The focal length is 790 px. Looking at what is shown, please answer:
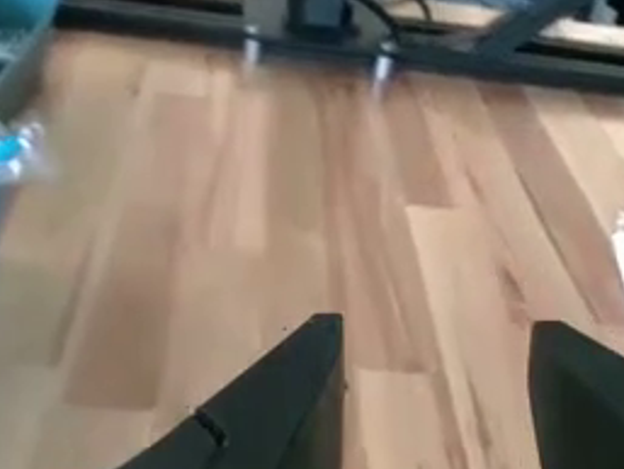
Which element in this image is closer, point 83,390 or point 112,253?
point 83,390

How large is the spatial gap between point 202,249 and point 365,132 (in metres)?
0.184

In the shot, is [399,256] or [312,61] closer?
[399,256]

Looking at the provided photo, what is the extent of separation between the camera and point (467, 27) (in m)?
0.713

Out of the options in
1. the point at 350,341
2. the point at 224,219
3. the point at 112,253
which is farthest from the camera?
the point at 224,219

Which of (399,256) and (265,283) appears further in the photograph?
(399,256)

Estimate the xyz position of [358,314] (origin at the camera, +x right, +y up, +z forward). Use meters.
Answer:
(0.024, -0.041, 0.405)

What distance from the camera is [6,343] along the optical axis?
35.8 centimetres

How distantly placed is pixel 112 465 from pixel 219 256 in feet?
0.467

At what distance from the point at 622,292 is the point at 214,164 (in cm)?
26.2

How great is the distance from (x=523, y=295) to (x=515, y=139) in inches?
7.46

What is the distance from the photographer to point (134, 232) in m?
0.437

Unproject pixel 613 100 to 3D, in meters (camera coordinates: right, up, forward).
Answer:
(0.266, 0.118, 0.676)

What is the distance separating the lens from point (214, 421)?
75 millimetres

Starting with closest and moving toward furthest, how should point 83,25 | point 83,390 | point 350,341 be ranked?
1. point 83,390
2. point 350,341
3. point 83,25

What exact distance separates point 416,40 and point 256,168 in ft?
0.772

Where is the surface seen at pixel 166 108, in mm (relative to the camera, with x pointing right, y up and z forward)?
(-100, 87, 553)

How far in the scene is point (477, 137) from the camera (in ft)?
1.915

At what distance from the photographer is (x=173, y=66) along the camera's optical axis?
1.992 ft

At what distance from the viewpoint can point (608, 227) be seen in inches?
19.89

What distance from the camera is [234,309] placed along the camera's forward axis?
0.396 m

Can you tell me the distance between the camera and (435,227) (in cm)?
47.9
